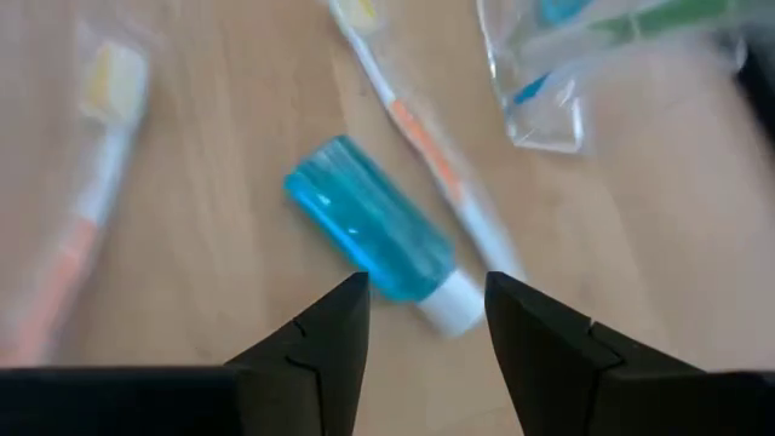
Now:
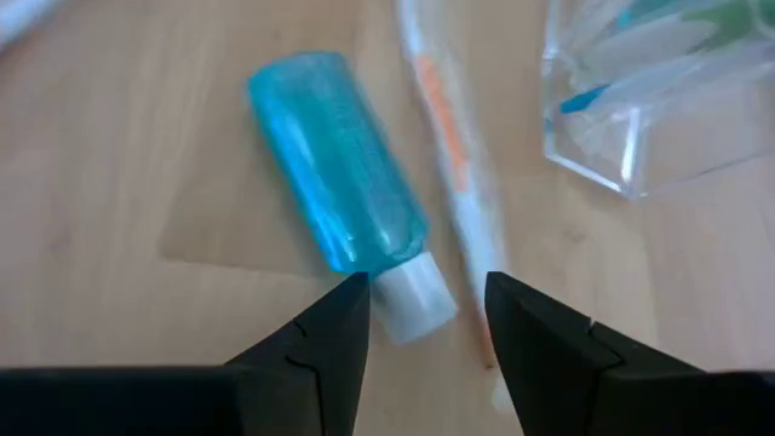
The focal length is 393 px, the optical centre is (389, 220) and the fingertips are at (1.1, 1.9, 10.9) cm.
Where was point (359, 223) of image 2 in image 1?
[398, 263]
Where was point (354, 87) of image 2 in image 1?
[359, 156]
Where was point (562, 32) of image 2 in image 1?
[497, 31]
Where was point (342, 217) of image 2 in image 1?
[384, 261]
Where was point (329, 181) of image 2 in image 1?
[369, 238]
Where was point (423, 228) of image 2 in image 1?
[447, 250]
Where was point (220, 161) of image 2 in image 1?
[282, 246]
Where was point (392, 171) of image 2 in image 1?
[413, 217]
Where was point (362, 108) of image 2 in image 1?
[372, 172]
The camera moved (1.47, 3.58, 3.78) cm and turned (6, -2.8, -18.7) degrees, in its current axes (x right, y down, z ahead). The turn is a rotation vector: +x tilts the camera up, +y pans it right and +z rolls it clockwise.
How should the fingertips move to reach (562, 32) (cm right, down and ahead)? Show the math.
Same point in image 1: (497, 31)
Lens distortion: small
Corrected for the turn = (497, 31) rotated by (-6, 2.8, 18.7) degrees = (561, 122)
Parallax in y = 122 - 32 = 90 px
Pixels from centre = 122 - 220 = -98 px
Depth = (focal length * move down - pixels from centre * move ahead) / parallax = (393 * 3.58 - (-98) * 3.78) / 90 = (1406.94 - (-370.44)) / 90 = 1777.38 / 90 = 19.7 cm
Right of the camera: about 8.8 cm
Down from the camera: about -9.6 cm
From the fingertips = (right, down, depth) - fingertips = (8.8, -9.6, 19.7) - (1.1, 1.9, 10.9) = (7.7, -11.5, 8.8) cm
Between the fingers? no
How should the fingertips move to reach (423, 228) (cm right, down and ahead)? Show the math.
Same point in image 1: (447, 250)
Lens distortion: small
Corrected for the turn = (447, 250) rotated by (-6, 2.8, 18.7) degrees = (448, 312)
Parallax in y = 312 - 228 = 84 px
Pixels from centre = 312 - 220 = 92 px
Depth = (focal length * move down - pixels from centre * move ahead) / parallax = (393 * 3.58 - 92 * 3.78) / 84 = (1406.94 - 347.76) / 84 = 1059.18 / 84 = 12.6 cm
Right of the camera = (x - centre x) * depth / focal length = (423 - 389) * 12.6 / 393 = 1.1 cm
Down from the camera = (y - centre y) * depth / focal length = (228 - 220) * 12.6 / 393 = 0.3 cm
From the fingertips = (right, down, depth) - fingertips = (1.1, 0.3, 12.6) - (1.1, 1.9, 10.9) = (0.0, -1.6, 1.7) cm
Between the fingers? no
